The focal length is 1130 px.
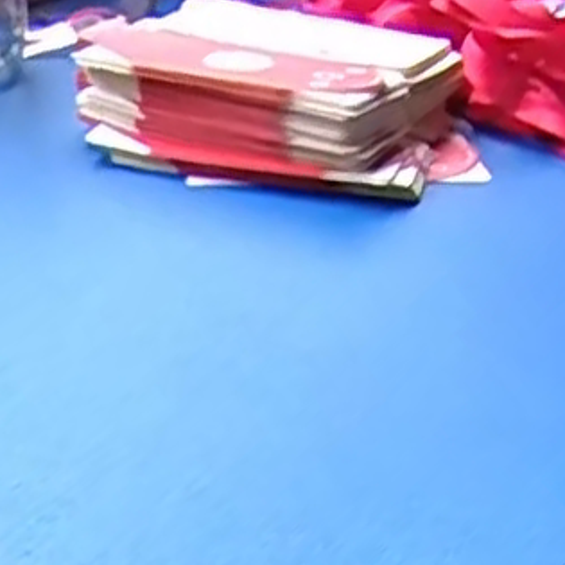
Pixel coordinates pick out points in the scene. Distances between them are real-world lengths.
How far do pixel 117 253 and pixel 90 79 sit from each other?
0.148 m

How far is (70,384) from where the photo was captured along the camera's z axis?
1.396ft

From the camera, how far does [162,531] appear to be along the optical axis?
354 mm

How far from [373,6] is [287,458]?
0.490m

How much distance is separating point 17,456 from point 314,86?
0.289 m

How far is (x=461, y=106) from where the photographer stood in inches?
28.09

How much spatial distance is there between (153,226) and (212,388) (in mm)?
162

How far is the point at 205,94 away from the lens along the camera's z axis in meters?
0.605

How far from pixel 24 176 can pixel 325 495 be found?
0.318 metres

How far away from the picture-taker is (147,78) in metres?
0.623

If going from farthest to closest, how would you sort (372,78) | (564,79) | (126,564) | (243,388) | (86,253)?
(564,79) → (372,78) → (86,253) → (243,388) → (126,564)

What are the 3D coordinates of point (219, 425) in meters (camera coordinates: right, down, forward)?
(-0.022, 0.051, 0.402)

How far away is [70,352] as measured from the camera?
450 millimetres

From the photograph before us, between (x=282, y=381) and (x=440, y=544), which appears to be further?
(x=282, y=381)

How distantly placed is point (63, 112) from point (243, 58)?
0.386ft

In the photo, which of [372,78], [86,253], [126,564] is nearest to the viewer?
[126,564]

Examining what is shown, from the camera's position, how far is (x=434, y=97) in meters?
0.678

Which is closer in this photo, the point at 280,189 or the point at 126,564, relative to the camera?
the point at 126,564

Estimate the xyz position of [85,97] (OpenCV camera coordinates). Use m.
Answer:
(-0.109, -0.103, 0.649)

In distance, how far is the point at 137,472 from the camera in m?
0.381

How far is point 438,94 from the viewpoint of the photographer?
0.680 meters

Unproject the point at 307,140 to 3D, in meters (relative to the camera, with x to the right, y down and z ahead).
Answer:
(0.013, -0.073, 0.591)
